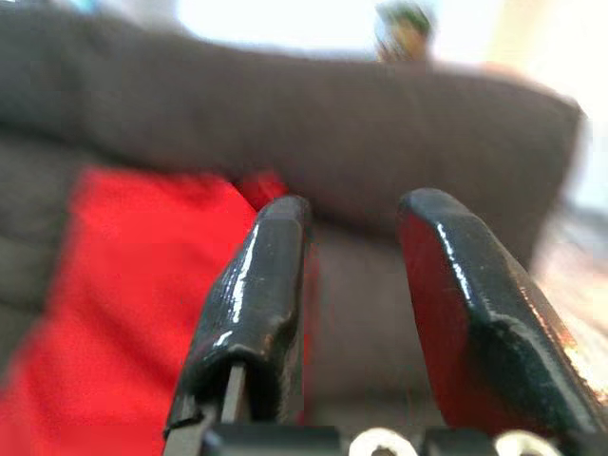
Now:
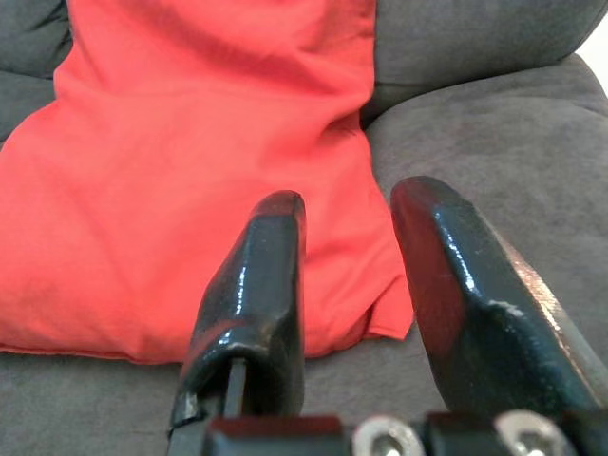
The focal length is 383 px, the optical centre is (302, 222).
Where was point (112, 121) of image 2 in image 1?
out of view
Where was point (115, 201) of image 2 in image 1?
out of view
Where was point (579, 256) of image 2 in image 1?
out of view
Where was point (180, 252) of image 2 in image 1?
out of view
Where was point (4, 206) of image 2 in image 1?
out of view
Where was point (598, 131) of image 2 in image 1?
out of view
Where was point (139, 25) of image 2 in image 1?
[83, 345]
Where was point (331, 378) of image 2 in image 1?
out of view
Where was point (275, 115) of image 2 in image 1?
out of view
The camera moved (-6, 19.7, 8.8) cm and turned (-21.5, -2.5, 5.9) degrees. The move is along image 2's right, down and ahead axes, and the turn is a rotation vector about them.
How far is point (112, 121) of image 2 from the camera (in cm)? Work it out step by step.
Match in image 1: out of view, so can't triangulate
Depth by eye ≈ 30.1 cm
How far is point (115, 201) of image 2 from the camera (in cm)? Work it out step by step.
Match in image 1: out of view, so can't triangulate
Depth by eye ≈ 25.0 cm
